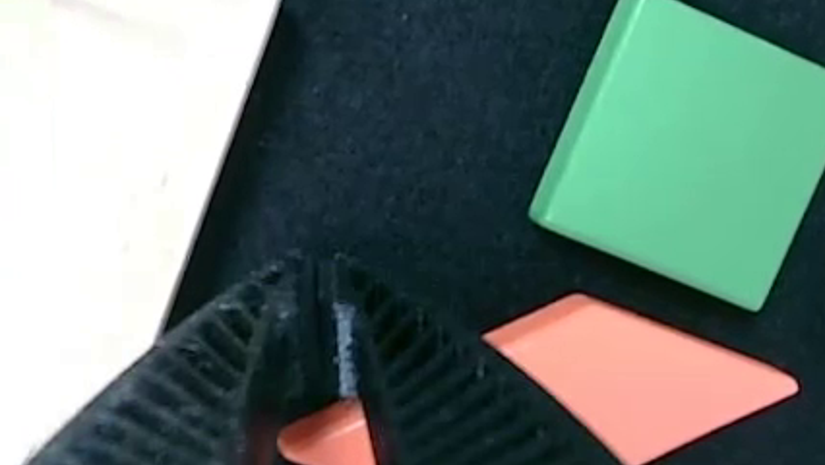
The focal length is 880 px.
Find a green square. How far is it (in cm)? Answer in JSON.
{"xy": [700, 134], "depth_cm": 12.3}
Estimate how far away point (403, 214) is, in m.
0.13
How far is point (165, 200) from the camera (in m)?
0.12
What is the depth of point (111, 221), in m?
0.12
